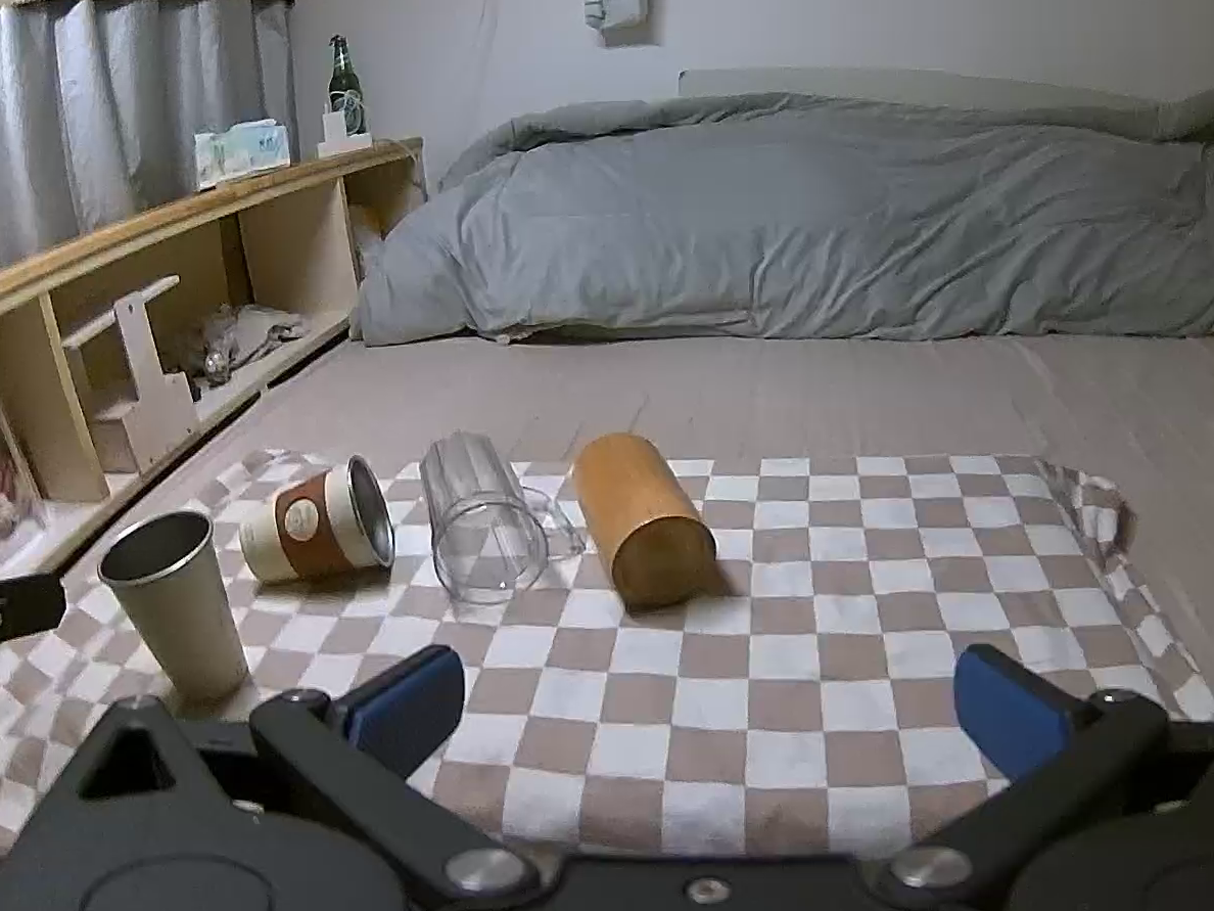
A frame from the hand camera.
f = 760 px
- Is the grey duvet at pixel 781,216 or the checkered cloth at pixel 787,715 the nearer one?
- The checkered cloth.
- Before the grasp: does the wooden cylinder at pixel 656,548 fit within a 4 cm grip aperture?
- no
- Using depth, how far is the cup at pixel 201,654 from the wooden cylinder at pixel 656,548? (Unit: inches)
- It comes to 11.7 in.
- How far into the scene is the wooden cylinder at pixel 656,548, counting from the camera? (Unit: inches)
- It's roughly 18.0 in from the lens.
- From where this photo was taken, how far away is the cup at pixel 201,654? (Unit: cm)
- Close to 37.6 cm.
